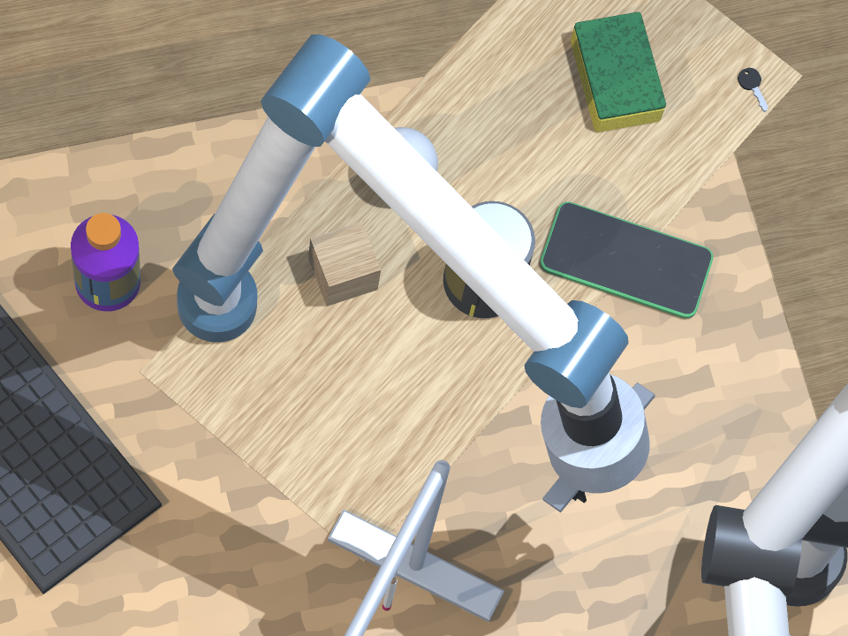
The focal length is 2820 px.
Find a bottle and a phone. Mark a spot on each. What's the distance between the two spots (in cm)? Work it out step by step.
Bottle: pixel (106, 262), depth ≈ 247.4 cm
Phone: pixel (626, 260), depth ≈ 260.9 cm
Offset across the image ≈ 46.7 cm
Depth offset = 260.9 - 247.4 = 13.5 cm
Straight-line distance = √(offset across the image² + depth offset²) = √(46.7² + 13.5²) = 48.6 cm
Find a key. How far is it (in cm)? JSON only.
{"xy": [753, 84], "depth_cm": 268.7}
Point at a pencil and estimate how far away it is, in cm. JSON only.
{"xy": [389, 594], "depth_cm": 233.4}
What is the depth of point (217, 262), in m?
2.403
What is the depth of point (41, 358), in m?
2.529
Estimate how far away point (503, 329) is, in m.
2.585
